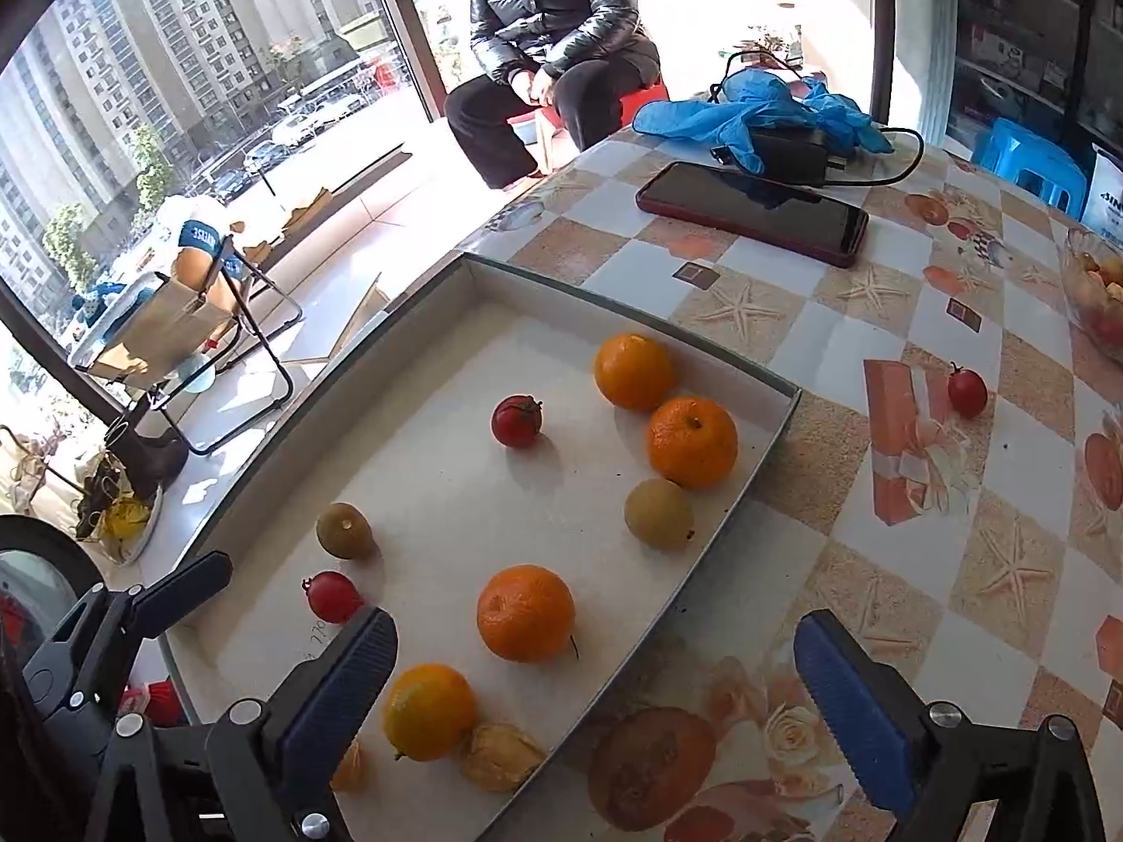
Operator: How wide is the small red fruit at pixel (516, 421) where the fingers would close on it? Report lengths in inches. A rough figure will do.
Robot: 1
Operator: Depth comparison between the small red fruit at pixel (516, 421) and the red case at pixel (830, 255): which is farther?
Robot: red case
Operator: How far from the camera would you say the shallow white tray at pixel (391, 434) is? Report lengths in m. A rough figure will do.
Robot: 0.24
